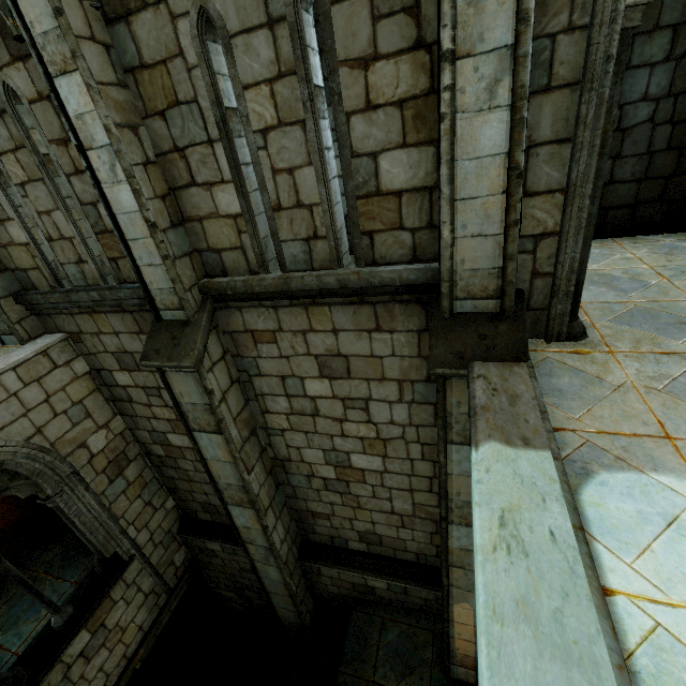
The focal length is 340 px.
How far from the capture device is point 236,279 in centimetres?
431

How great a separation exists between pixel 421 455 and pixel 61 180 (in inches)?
245

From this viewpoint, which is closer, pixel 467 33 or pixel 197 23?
pixel 467 33

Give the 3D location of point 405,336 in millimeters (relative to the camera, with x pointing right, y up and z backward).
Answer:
(753, 84, -4121)

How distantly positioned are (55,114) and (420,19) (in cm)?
410

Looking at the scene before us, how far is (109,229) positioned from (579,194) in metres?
5.33

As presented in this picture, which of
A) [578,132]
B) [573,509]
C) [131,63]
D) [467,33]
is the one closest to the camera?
[573,509]

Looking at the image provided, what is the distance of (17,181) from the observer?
4.58m

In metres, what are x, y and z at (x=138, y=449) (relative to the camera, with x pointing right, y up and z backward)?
(-4.32, -2.26, -7.26)

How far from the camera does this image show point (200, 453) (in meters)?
5.39

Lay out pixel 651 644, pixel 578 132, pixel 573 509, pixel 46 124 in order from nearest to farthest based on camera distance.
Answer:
1. pixel 651 644
2. pixel 573 509
3. pixel 578 132
4. pixel 46 124

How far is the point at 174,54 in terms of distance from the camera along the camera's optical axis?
3281 millimetres

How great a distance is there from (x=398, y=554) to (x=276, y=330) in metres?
5.15

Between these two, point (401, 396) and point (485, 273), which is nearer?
point (485, 273)

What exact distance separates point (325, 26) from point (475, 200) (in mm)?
1918

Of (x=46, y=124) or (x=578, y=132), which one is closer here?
(x=578, y=132)

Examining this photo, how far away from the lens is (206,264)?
443 cm

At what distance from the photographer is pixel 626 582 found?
5.40 ft

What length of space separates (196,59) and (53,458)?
20.5ft

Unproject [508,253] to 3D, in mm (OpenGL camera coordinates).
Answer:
(1435, 776, -2973)

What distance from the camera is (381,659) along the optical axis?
6.39 meters

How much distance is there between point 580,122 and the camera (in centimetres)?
250

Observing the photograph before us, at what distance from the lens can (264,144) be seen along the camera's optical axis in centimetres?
349
